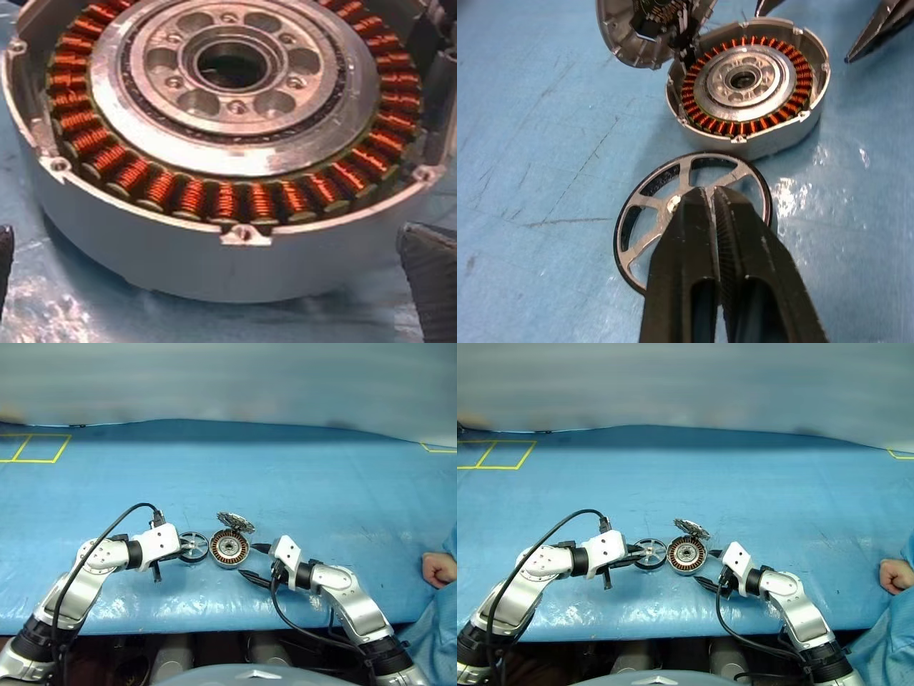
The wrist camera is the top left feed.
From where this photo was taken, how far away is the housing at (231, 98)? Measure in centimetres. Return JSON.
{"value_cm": 12.6}
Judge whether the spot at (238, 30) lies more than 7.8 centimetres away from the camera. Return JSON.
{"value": true}
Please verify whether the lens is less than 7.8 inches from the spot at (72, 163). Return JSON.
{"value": true}
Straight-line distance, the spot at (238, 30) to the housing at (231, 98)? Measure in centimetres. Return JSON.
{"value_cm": 2.2}
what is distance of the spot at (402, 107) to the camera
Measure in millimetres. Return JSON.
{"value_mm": 132}
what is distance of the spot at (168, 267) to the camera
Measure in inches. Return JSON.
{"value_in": 4.4}
